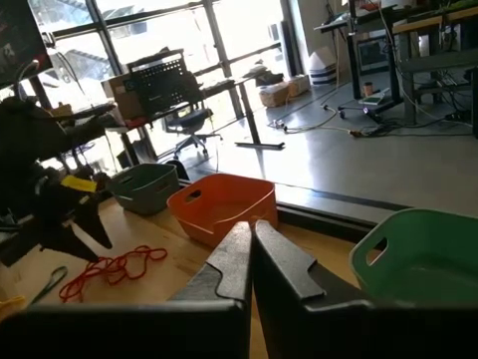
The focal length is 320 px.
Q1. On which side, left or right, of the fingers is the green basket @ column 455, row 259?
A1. right

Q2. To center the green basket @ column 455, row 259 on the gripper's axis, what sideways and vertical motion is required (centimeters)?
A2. right 18.7 cm, down 10.4 cm

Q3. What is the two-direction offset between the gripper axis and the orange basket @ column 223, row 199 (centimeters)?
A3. left 1.3 cm, down 15.5 cm

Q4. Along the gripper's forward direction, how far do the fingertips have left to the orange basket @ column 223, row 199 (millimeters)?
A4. 377 mm

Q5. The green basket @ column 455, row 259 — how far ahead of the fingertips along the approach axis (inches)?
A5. 5.4 in

